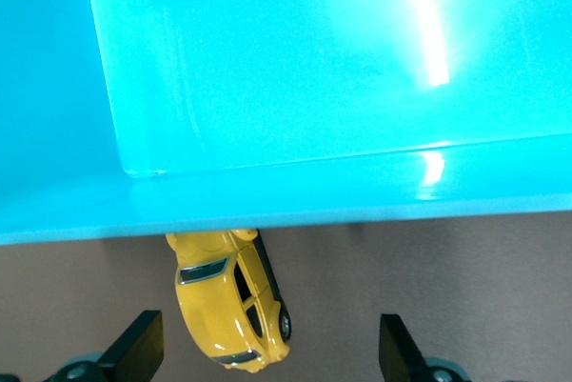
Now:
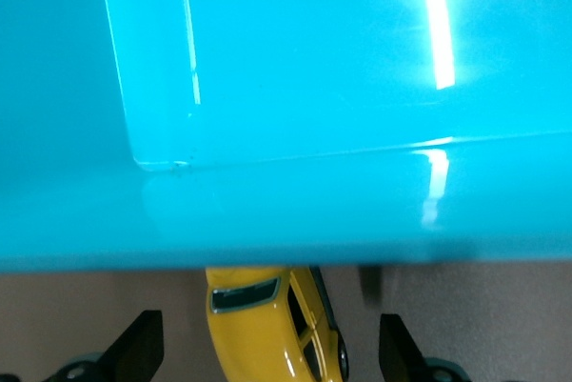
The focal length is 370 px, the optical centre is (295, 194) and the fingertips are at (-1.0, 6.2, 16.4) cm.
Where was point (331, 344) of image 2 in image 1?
[273, 310]
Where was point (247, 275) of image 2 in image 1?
[206, 256]
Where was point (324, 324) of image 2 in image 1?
[267, 295]
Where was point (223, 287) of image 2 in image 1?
[188, 265]
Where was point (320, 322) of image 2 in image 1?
[263, 293]
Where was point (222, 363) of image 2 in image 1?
[187, 324]
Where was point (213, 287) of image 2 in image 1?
[181, 265]
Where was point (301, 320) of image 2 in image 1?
[245, 289]
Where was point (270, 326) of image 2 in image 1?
[221, 294]
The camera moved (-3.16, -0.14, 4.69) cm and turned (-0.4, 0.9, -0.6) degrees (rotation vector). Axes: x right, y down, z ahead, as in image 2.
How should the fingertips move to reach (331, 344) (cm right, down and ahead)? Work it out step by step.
Match in image 1: (273, 310)
Lens distortion: small
Without the rotation = (273, 310) rotated by (0.4, -0.9, 0.6) degrees = (266, 307)
Parallax in x = 266 - 331 = -65 px
Pixels from centre = 266 - 295 = -29 px
Depth = (focal length · move right - pixels from centre · move ahead) / parallax = (370 · (-3.16) - (-29) · 4.69) / (-65) = (-1169.2 - (-136.01)) / (-65) = -1033.19 / (-65) = 15.9 cm
Right of the camera = (x - centre x) · depth / focal length = (331 - 295) · 15.9 / 370 = 1.5 cm
Down from the camera = (y - centre y) · depth / focal length = (344 - 194) · 15.9 / 370 = 6.4 cm
From the fingertips = (right, down, depth) - fingertips = (1.5, 6.4, 15.9) - (-1.0, 6.2, 16.4) = (2.5, 0.2, -0.5) cm
Would the fingertips close on that exact spot? maybe
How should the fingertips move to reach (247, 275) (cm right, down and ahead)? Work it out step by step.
Match in image 1: (206, 256)
Lens distortion: small
Without the rotation = (206, 256) rotated by (0.4, -0.9, 0.6) degrees = (199, 253)
Parallax in x = 199 - 247 = -48 px
Pixels from centre = 199 - 295 = -96 px
Depth = (focal length · move right - pixels from centre · move ahead) / parallax = (370 · (-3.16) - (-96) · 4.69) / (-48) = (-1169.2 - (-450.24)) / (-48) = -718.96 / (-48) = 15.0 cm
Right of the camera = (x - centre x) · depth / focal length = (247 - 295) · 15.0 / 370 = -1.9 cm
Down from the camera = (y - centre y) · depth / focal length = (275 - 194) · 15.0 / 370 = 3.3 cm
From the fingertips = (right, down, depth) - fingertips = (-1.9, 3.3, 15.0) - (-1.0, 6.2, 16.4) = (-0.9, -2.9, -1.4) cm
Would the fingertips close on that exact spot? no
